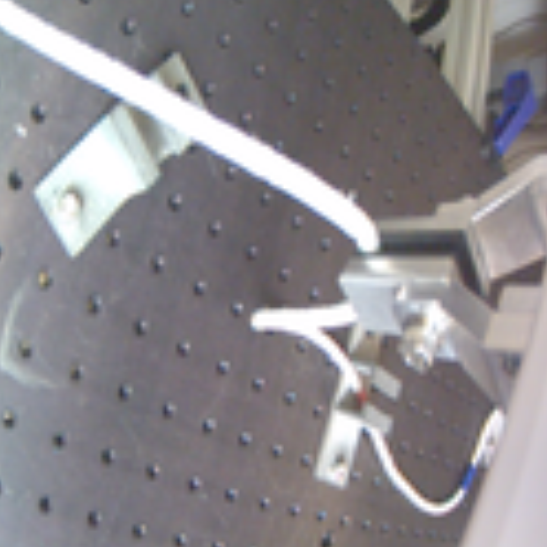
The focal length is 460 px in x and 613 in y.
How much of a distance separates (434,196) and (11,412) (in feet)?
1.043

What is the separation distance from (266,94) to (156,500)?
17.5 cm

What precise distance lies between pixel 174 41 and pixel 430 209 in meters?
0.227

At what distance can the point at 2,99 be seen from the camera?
0.169 metres

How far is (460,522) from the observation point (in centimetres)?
40.4

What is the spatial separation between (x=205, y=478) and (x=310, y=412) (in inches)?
3.00

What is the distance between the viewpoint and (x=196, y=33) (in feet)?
0.743

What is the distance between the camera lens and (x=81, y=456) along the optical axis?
19.4 cm

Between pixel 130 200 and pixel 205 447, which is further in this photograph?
pixel 205 447

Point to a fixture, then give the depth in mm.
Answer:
(121, 156), 200 mm

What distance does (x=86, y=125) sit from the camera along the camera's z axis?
0.634 ft

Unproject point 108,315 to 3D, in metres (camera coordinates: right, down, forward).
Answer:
(-0.075, 0.014, 0.202)

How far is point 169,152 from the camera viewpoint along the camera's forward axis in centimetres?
21.5

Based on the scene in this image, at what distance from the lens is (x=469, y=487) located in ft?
1.344

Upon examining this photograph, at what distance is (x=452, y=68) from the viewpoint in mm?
444

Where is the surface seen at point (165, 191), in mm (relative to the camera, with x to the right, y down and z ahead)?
(-52, -30, 218)

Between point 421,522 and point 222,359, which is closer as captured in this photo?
point 222,359

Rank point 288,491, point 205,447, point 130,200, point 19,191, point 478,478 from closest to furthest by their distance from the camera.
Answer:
1. point 19,191
2. point 130,200
3. point 205,447
4. point 288,491
5. point 478,478
